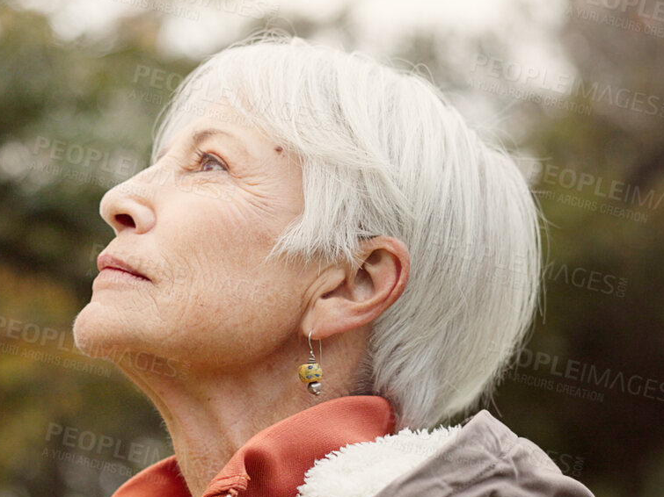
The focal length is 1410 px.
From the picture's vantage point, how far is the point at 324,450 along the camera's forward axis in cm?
174

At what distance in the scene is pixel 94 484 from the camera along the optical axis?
22981mm

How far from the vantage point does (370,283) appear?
6.27 ft

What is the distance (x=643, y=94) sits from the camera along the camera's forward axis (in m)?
15.5

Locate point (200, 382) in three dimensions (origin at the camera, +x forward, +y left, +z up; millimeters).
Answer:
(1938, 183, -186)

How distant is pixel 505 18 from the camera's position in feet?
49.1

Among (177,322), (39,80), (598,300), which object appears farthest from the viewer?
(598,300)

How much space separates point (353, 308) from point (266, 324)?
118 mm

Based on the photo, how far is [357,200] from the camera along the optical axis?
1.89 meters

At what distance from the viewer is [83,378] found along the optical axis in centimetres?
1652

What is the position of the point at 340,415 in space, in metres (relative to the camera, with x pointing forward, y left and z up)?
(1.79, -0.01, -0.21)

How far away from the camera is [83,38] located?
10376mm

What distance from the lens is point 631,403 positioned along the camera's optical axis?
807 inches

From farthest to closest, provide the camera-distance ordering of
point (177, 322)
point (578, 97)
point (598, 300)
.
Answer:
point (598, 300)
point (578, 97)
point (177, 322)

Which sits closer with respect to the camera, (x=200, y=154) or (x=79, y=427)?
(x=200, y=154)

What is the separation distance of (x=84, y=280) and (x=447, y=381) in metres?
8.94

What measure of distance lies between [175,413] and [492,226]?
1.68 ft

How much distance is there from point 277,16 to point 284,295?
7.85 metres

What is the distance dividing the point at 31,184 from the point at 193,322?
8418 millimetres

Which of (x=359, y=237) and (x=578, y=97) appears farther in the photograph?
(x=578, y=97)

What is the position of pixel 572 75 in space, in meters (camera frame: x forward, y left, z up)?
(15.84, -2.61, 1.89)

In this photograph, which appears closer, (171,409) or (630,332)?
(171,409)

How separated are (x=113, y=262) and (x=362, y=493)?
539mm
